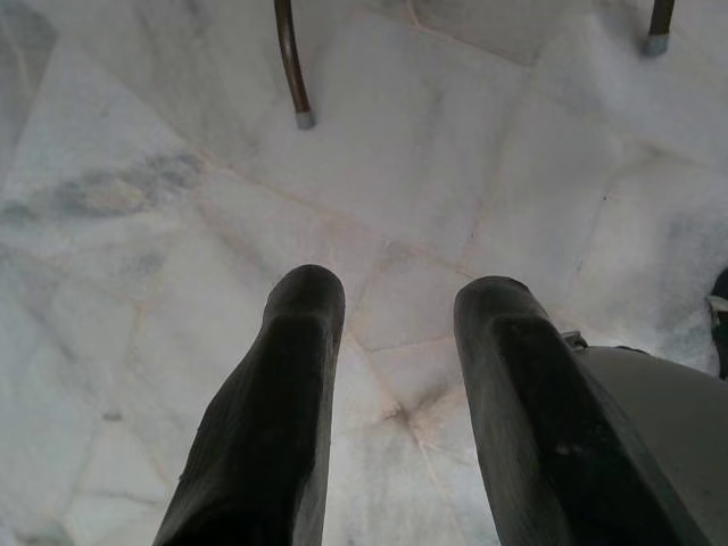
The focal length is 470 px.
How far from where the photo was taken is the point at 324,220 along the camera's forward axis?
2.087 ft

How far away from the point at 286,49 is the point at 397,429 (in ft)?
1.685

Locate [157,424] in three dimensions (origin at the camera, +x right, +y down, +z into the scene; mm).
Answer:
(-310, 224, 687)

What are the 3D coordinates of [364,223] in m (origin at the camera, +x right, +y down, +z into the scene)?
(0.001, -0.071, 0.628)

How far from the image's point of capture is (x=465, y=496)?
2.034 feet

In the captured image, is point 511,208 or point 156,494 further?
point 156,494

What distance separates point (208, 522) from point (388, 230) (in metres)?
0.566

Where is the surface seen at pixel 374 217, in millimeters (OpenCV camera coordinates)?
(15, -78, 626)

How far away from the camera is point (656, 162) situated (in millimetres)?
572

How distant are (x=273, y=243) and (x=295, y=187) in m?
0.085

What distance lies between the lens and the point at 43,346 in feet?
2.378

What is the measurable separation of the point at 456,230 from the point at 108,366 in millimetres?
559

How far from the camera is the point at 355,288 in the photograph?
633mm

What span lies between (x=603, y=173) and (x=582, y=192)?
35mm

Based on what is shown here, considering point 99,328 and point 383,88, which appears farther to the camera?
point 99,328

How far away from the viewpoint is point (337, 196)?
0.633 m

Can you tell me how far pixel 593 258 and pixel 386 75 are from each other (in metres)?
0.366

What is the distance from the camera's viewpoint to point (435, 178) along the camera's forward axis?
61.3 centimetres

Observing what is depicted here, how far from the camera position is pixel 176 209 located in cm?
67.2

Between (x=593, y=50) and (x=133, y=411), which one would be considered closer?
(x=593, y=50)

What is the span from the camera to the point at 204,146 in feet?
2.177
